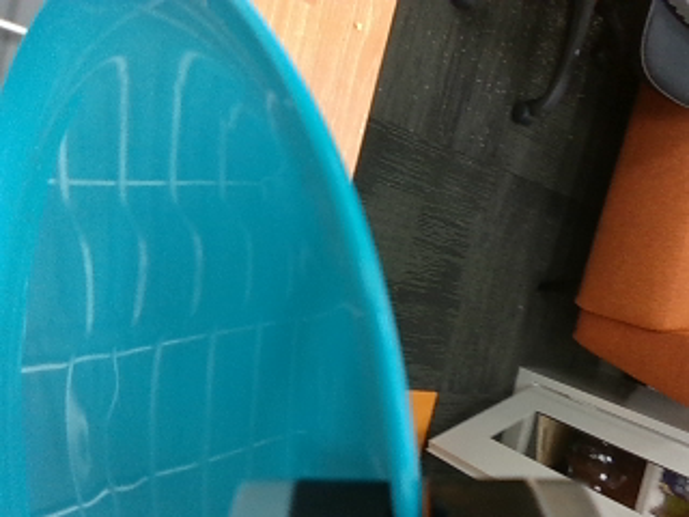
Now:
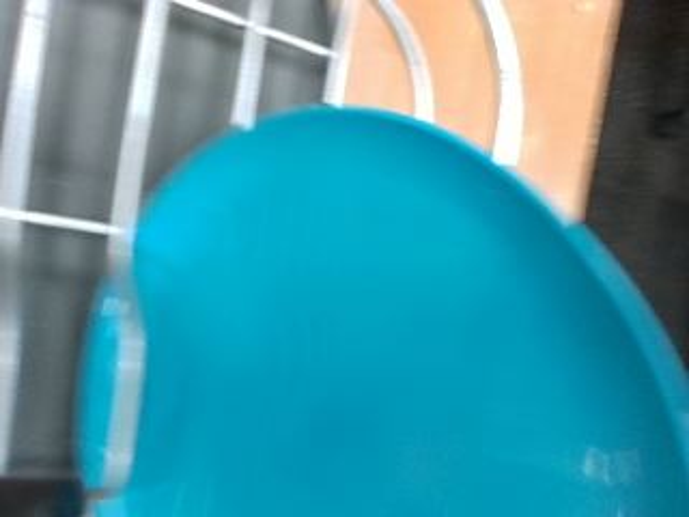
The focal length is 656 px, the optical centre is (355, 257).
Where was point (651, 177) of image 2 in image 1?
[514, 159]
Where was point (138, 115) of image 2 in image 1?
out of view
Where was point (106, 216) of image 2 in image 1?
out of view
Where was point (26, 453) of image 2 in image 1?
out of view
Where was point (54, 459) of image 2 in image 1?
out of view
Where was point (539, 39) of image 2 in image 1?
[323, 50]
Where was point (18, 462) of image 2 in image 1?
out of view
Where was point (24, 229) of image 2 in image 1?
out of view
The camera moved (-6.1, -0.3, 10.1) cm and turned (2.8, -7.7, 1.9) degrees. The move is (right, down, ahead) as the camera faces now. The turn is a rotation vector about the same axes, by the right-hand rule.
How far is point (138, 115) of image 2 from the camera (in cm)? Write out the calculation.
In image 1: out of view, so can't triangulate
Depth ≈ 19.4 cm
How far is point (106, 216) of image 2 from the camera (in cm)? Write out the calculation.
In image 1: out of view, so can't triangulate
Depth ≈ 21.6 cm
